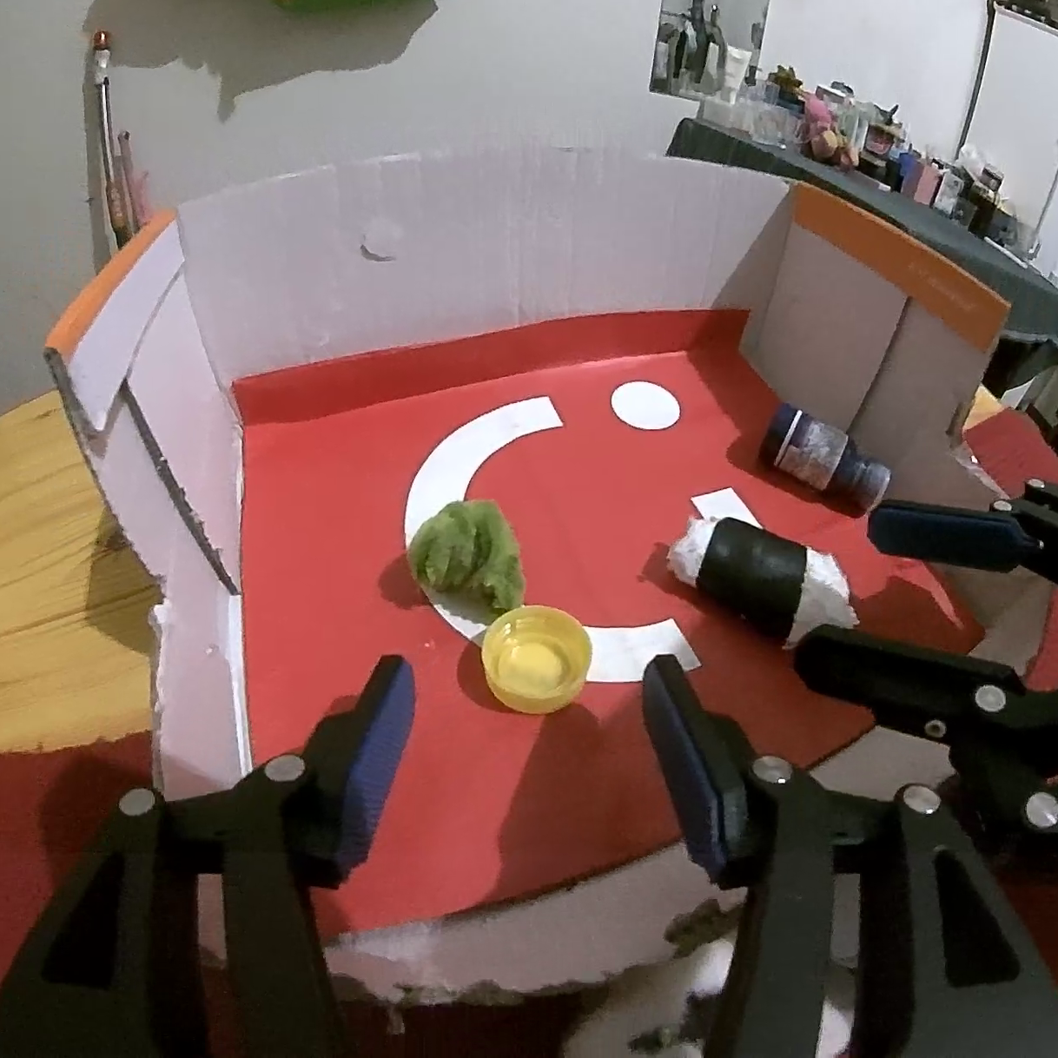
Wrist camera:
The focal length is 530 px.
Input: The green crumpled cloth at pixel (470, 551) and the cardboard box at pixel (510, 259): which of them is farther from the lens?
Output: I think the cardboard box.
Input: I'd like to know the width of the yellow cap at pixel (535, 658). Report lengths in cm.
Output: It measures about 3.1 cm.
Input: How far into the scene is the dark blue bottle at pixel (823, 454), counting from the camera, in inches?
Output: Roughly 7.6 in.
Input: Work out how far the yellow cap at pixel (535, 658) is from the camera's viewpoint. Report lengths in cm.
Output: Approximately 14.8 cm.
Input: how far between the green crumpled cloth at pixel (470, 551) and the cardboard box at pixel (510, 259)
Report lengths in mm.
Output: The distance is about 130 mm.
